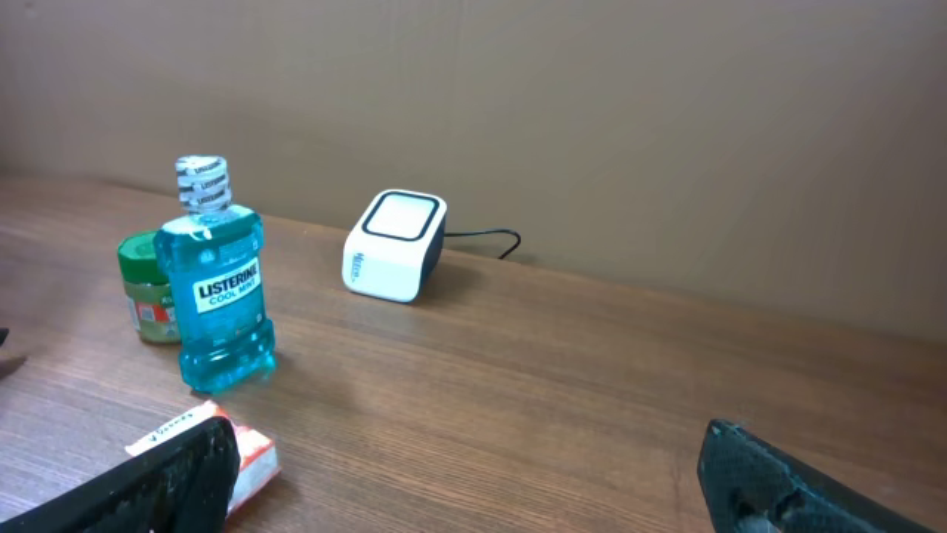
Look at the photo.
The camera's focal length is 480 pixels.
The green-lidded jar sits 39 centimeters from the gripper's fingertips.
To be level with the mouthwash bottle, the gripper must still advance 23 centimeters.
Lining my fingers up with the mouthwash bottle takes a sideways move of 18 centimeters to the left.
